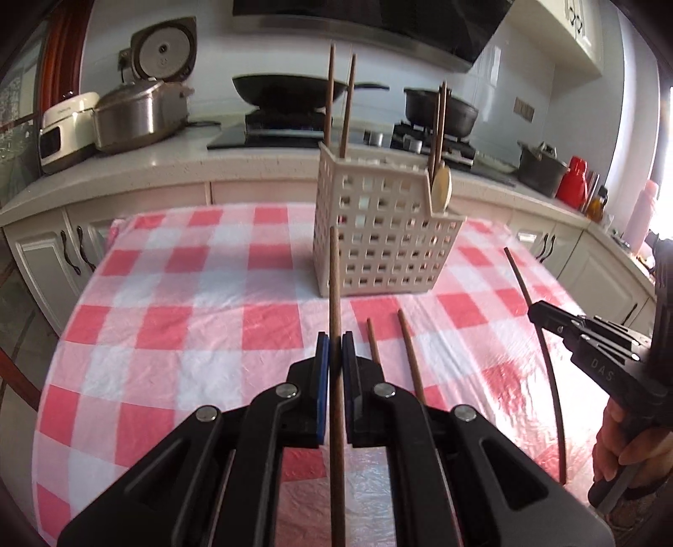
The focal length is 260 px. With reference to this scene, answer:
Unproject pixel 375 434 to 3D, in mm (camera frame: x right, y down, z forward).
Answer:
(11, 43, 62)

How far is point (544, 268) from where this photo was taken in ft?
1.39

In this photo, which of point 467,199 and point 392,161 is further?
point 467,199

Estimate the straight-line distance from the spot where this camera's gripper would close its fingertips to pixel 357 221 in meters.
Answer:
0.13

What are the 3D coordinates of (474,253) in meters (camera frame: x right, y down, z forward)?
(0.246, -0.041, 0.412)

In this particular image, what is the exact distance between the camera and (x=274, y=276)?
0.30m

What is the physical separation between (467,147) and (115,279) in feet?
2.92

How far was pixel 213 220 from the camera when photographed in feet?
1.25

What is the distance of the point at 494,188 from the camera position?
49.6 centimetres

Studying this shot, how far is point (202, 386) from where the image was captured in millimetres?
178

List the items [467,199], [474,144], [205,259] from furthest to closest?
[474,144]
[467,199]
[205,259]

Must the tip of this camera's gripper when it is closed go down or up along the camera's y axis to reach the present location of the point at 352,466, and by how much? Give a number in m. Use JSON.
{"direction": "down", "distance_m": 0.099}

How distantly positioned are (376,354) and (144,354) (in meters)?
0.22

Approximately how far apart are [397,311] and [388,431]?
0.722 ft

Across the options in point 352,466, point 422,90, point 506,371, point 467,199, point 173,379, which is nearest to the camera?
point 352,466

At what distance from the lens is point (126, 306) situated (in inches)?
8.70

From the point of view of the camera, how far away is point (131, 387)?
157 millimetres

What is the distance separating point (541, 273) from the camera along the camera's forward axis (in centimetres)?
40.4

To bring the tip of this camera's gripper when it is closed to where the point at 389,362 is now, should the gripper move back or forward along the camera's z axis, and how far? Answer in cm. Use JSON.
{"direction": "forward", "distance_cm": 9.3}

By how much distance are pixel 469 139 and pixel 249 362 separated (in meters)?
1.30

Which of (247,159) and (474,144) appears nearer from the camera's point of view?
(247,159)

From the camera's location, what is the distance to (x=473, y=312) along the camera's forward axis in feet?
0.95

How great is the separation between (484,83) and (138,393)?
1476 millimetres

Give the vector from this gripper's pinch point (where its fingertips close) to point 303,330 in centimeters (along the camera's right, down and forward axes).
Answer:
(-3.0, 1.6, 11.0)

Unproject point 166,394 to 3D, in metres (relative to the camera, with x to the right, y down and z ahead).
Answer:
(-0.138, 0.096, 0.163)

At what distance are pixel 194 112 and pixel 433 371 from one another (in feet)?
3.47

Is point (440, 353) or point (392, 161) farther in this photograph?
point (392, 161)
